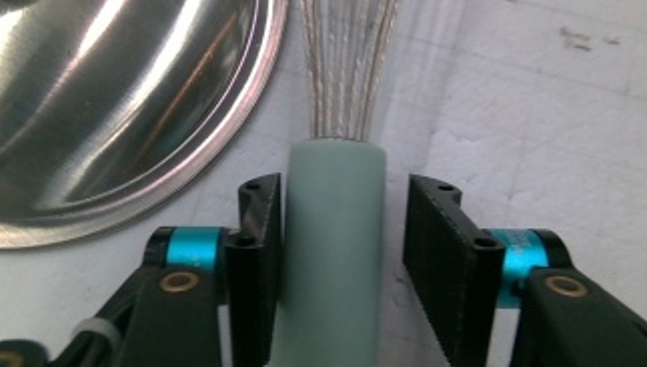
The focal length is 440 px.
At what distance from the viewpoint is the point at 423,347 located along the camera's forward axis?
0.355 feet

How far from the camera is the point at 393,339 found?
0.357ft

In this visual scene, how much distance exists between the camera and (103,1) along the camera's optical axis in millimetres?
119

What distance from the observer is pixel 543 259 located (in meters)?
0.08

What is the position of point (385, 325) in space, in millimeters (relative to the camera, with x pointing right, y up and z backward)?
(15, -36, -109)

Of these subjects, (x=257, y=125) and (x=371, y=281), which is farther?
(x=257, y=125)

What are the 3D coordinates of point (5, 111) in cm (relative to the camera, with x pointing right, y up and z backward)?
(-8.6, 2.0, -11.3)

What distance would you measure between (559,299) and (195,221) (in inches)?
3.34

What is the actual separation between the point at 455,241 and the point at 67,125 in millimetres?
102

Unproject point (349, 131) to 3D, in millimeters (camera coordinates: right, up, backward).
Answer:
(6, 12, -99)

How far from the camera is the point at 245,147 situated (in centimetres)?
11.8

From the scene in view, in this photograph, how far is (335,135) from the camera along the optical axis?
98mm

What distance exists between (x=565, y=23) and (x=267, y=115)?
0.09 m

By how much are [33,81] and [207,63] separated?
0.156ft

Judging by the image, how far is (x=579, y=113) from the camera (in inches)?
4.73

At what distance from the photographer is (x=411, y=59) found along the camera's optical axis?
0.12 m

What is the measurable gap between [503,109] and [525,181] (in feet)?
0.07

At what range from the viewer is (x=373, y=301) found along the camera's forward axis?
0.270ft

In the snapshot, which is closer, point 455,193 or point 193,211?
point 455,193

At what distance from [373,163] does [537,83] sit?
2.55 inches

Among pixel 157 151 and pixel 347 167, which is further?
pixel 157 151
